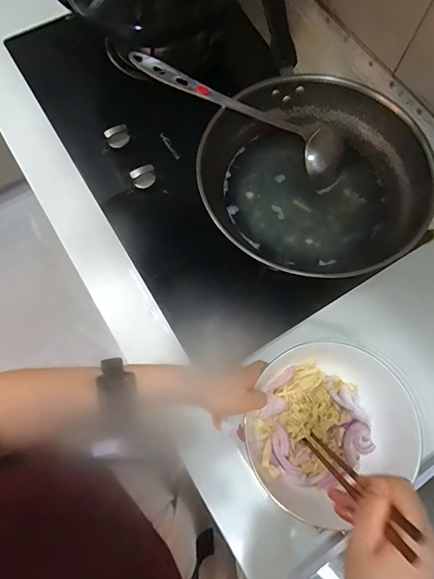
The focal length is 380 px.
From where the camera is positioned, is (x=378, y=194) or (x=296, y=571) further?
(x=378, y=194)

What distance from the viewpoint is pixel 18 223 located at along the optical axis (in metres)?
1.50

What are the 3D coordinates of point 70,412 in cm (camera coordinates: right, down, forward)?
(-13.1, 11.1, 34.1)

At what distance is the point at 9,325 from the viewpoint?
1.39 m

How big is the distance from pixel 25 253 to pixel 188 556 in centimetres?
136.2

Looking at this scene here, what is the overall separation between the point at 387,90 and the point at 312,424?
1.840 ft

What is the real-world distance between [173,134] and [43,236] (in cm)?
103.4

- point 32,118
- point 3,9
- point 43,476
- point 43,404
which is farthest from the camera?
point 32,118

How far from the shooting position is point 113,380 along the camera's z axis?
368 millimetres

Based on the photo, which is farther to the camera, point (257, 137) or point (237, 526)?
point (257, 137)

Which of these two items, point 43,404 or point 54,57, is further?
point 54,57

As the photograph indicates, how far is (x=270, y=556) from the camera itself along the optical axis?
1.599 feet

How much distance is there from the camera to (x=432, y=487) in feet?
1.62

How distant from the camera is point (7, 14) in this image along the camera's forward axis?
100.8 centimetres

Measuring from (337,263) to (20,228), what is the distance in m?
1.37

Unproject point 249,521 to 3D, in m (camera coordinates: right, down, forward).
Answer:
(0.043, 0.307, 0.502)

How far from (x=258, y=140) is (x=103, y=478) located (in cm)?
49.3

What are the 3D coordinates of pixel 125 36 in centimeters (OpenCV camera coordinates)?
(-16.7, -45.9, 68.9)

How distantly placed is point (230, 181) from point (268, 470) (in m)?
0.39

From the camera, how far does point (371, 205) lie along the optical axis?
550mm

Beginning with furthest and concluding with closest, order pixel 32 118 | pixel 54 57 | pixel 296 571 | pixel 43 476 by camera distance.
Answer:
pixel 32 118
pixel 54 57
pixel 296 571
pixel 43 476

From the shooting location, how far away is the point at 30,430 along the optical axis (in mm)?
317

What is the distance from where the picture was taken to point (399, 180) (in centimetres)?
55.5
